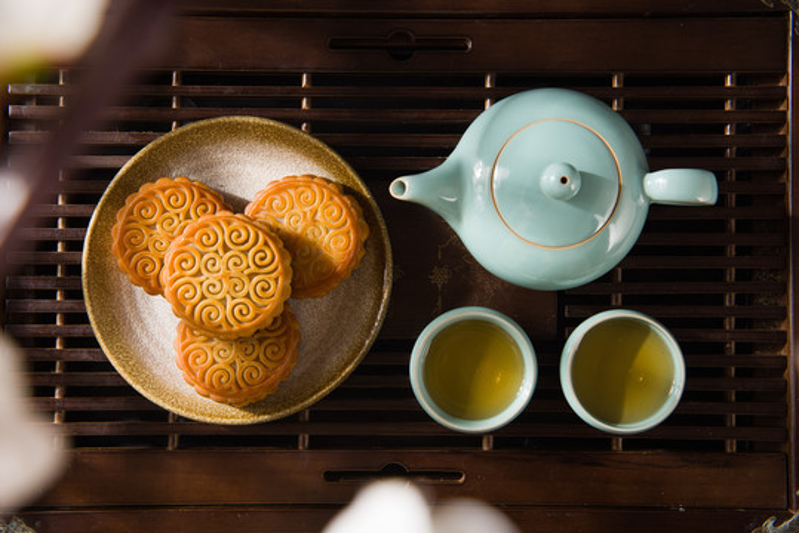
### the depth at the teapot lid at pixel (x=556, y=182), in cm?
Roughly 44.4 centimetres

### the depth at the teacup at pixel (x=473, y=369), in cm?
Roughly 54.7 centimetres

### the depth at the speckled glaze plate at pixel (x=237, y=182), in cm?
Roughly 55.8 centimetres

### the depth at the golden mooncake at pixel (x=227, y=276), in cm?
Roughly 51.2 centimetres

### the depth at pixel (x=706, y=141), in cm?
Roughly 55.7 centimetres

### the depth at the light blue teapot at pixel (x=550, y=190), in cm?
Roughly 44.9 centimetres

